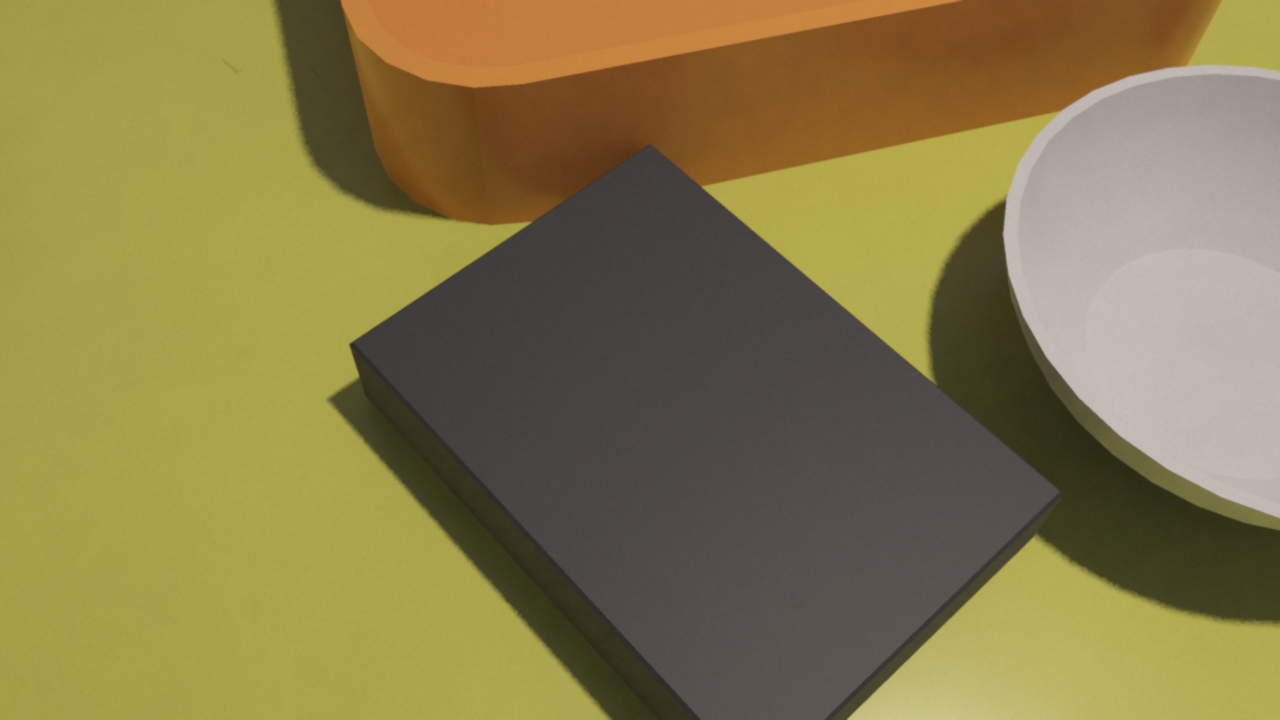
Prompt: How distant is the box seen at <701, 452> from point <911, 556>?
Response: 1.8 inches

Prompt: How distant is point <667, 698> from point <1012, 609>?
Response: 3.2 inches

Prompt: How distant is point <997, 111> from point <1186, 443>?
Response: 4.1 inches

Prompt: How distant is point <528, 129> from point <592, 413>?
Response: 2.9 inches

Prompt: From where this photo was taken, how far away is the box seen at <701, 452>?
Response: The box seen at <701, 452> sits about 10.1 inches away.

